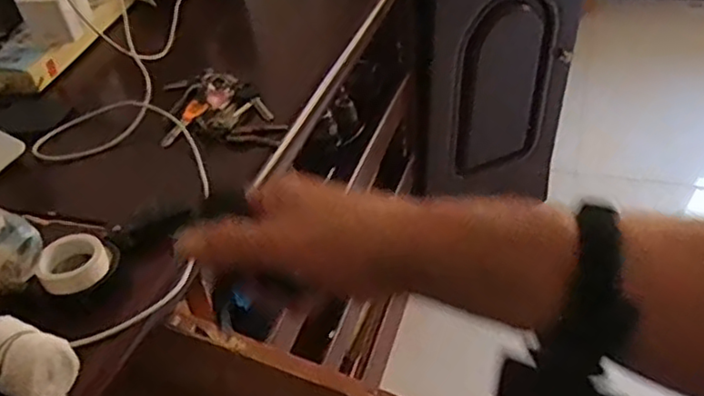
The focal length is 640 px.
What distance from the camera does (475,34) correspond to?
1184mm

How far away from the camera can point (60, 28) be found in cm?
75.5

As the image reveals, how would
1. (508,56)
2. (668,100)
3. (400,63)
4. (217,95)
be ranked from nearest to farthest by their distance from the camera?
1. (217,95)
2. (400,63)
3. (508,56)
4. (668,100)

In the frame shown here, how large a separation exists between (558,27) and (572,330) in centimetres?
97.7

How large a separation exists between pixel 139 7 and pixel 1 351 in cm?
65.9

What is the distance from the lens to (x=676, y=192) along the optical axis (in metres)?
1.595

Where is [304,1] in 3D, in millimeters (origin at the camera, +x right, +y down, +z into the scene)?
(-114, -470, 1536)

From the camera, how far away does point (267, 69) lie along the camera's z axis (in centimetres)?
106.5

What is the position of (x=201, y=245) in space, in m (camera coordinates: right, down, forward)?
(-0.084, 0.027, 0.357)

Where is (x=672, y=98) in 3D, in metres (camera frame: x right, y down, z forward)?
(0.897, -0.279, 1.799)

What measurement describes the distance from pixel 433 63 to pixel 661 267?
0.865m

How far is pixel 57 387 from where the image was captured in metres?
0.401

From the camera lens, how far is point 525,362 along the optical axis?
14.79 inches

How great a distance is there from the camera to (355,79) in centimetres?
106.0

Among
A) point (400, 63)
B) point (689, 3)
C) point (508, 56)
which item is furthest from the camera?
point (689, 3)

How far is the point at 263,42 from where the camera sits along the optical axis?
106.4cm

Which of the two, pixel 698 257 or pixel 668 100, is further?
pixel 668 100

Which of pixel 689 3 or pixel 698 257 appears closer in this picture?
pixel 698 257

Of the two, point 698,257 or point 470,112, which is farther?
point 470,112

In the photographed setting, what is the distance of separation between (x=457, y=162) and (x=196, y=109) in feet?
2.546

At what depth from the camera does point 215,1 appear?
3.265 ft

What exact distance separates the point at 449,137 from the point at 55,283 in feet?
3.099

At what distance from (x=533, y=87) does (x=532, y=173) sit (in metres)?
0.206
